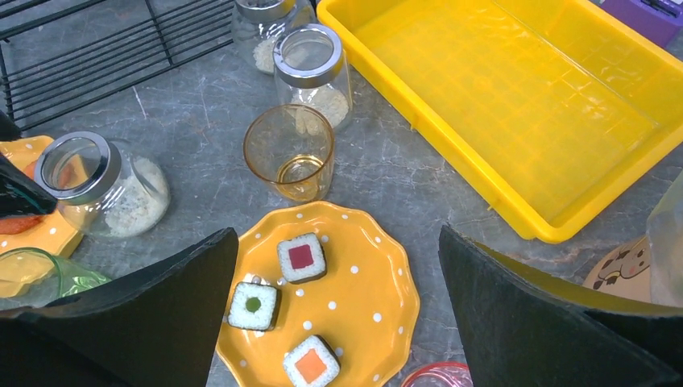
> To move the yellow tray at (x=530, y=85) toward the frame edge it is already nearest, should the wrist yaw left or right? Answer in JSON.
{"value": "left"}
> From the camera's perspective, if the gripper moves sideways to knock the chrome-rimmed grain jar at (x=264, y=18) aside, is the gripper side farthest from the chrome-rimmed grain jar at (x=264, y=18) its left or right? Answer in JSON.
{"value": "right"}
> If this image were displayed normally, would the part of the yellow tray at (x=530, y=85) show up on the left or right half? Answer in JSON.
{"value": "right"}
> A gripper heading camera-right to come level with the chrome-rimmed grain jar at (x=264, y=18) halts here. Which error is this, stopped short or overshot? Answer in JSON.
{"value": "overshot"}
